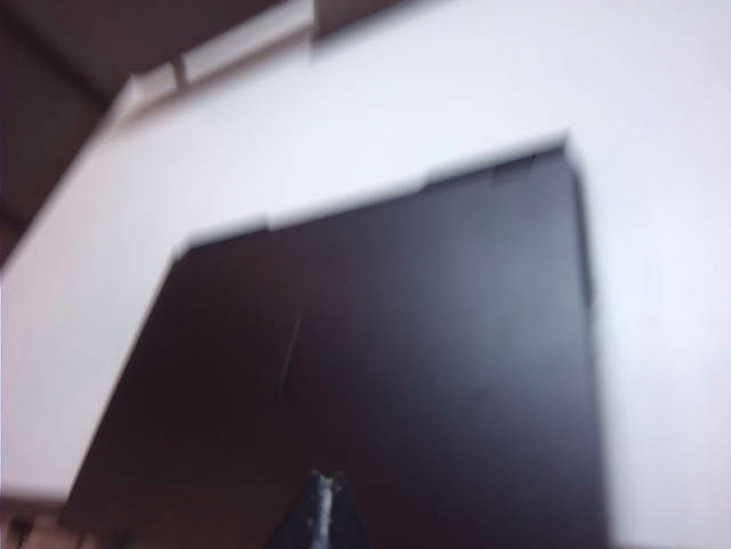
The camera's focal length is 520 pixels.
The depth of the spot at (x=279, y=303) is 0.37 meters.
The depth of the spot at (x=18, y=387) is 0.55 meters.
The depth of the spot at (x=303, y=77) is 0.62 meters.
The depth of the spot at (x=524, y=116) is 0.38 meters.
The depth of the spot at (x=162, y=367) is 0.40 meters.
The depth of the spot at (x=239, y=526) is 0.29 meters.
